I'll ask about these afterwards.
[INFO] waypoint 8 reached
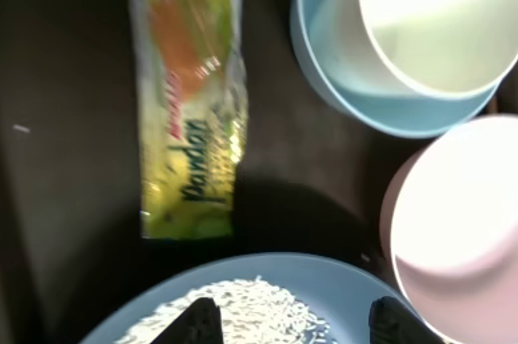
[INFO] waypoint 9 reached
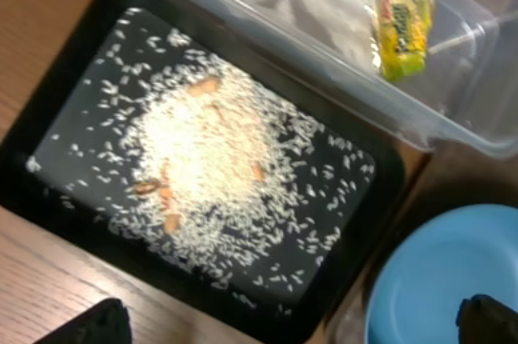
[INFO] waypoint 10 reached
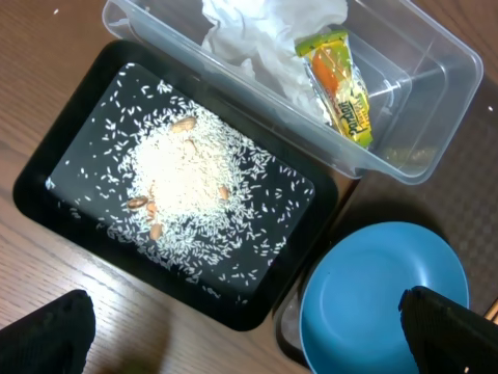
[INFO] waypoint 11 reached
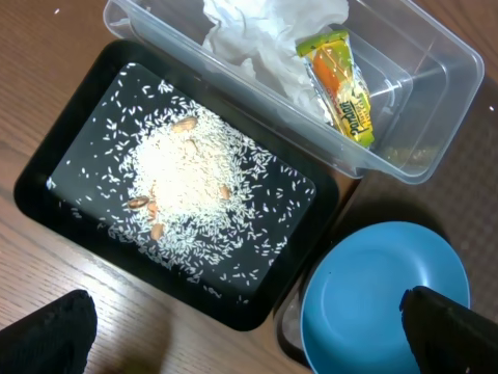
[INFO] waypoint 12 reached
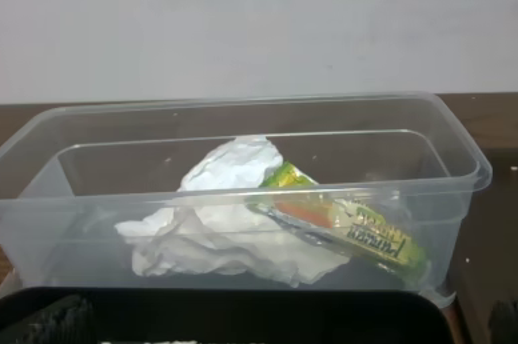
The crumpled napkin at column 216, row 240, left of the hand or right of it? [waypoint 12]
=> Easy: left.
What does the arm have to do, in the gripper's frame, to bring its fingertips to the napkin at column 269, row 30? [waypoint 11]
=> Travel 2.2 centimeters right, 6.6 centimeters up and 28.4 centimeters forward.
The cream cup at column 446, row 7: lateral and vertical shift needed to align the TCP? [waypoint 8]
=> Jog 6.8 centimeters right and 5.2 centimeters up.
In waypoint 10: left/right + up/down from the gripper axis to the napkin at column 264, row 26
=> That's 1.8 centimeters right and 6.9 centimeters up.
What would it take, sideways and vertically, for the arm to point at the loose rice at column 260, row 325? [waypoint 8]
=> Move 1.6 centimeters left and 10.4 centimeters down.
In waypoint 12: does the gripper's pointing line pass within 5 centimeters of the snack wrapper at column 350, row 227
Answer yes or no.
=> No.
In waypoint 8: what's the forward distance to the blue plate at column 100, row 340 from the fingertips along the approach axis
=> Approximately 6.7 centimeters.
